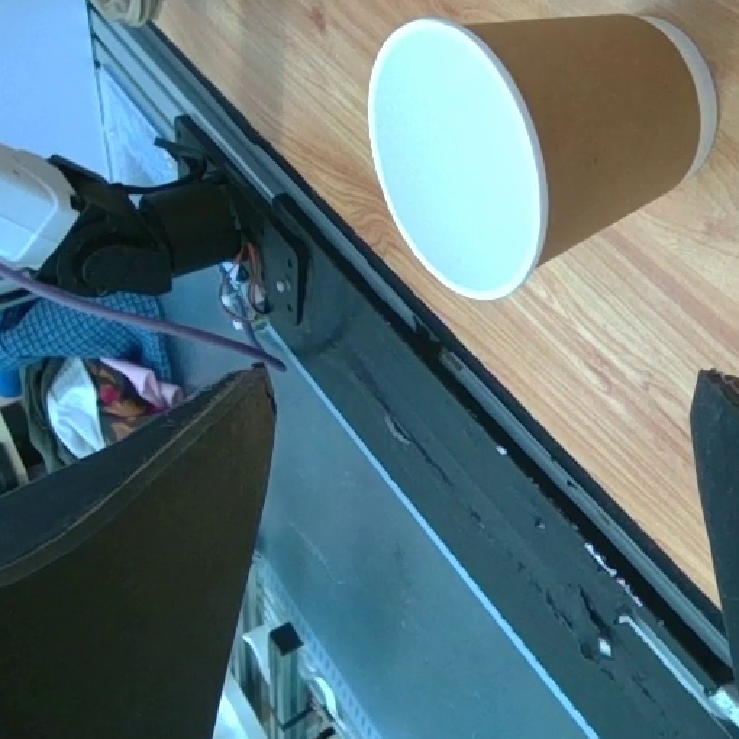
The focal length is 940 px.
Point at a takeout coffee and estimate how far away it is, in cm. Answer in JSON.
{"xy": [547, 155], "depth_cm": 25.7}
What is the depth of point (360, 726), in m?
0.88
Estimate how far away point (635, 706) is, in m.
0.47
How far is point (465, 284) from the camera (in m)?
0.30
